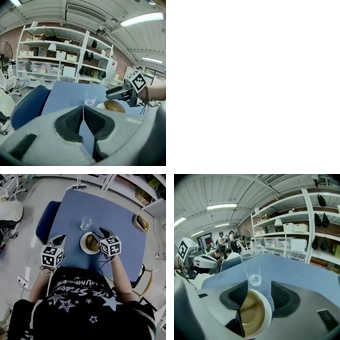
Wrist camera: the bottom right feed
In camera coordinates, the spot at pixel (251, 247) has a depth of 281.1 cm.
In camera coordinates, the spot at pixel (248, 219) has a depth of 311.3 cm.
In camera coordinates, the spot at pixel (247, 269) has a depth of 14.8 cm.
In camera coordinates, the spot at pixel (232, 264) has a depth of 41.0 cm.
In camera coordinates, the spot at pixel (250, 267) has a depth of 14.4 cm.
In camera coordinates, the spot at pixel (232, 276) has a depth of 25.2 cm.
